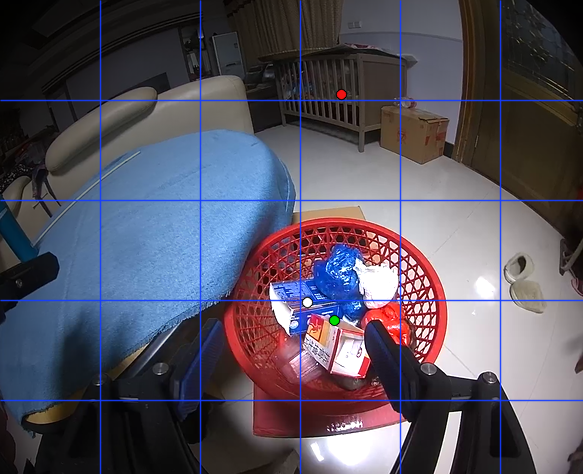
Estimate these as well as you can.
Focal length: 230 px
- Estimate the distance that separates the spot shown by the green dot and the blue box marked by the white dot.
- Just about 48 mm.
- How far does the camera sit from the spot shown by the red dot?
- Close to 1641 mm.
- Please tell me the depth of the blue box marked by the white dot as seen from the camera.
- 292 mm from the camera.
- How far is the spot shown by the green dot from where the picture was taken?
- It's 256 mm away.
